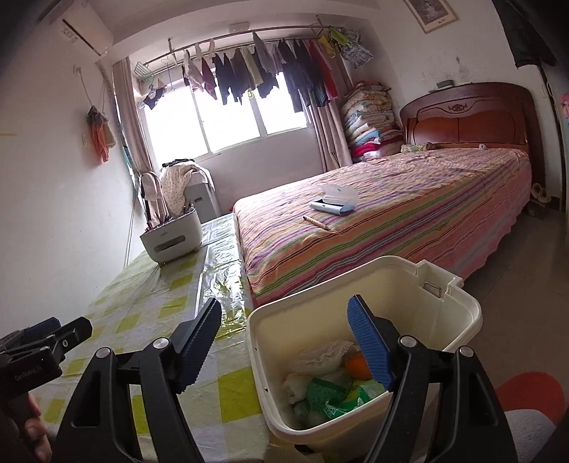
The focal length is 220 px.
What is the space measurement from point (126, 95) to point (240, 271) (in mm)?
2158

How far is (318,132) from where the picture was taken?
2732mm

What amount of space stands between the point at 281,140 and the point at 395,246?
272.7cm

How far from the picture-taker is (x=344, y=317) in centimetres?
27.4

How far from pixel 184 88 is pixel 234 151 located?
48.06 inches

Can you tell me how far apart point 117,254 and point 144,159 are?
0.997 m

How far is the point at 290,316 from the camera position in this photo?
257 mm

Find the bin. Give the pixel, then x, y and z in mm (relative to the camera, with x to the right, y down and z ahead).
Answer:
[462,310], at (180, 69, 159)

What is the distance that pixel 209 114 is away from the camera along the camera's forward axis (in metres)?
2.477

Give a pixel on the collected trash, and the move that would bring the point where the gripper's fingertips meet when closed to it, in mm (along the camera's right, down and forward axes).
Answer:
(331, 385), offset (54, 131, 85)

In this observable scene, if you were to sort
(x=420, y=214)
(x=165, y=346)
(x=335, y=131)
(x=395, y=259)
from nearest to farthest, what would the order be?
(x=165, y=346)
(x=395, y=259)
(x=420, y=214)
(x=335, y=131)

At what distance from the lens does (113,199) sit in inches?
44.92

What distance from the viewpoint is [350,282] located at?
0.271m

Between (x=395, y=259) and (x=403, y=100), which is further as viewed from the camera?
(x=403, y=100)

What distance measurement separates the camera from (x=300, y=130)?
280.4 centimetres

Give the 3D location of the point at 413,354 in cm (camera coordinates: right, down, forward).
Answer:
(4.6, 4.0, 6.1)

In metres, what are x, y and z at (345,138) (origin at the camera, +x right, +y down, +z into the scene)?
(0.817, -1.408, 2.646)

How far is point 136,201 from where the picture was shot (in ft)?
4.944

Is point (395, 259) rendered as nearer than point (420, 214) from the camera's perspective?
Yes
